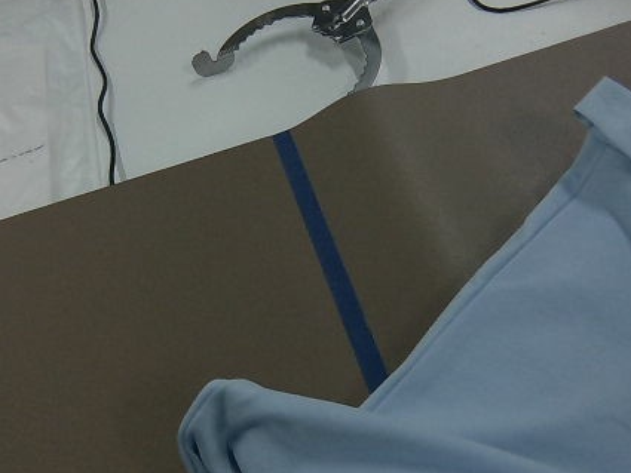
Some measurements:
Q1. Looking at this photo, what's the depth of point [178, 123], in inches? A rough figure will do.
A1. 22in.

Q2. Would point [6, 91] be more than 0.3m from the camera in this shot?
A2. Yes.

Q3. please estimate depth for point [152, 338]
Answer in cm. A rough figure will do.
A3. 32cm.

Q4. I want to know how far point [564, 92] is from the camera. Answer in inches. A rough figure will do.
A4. 15in.

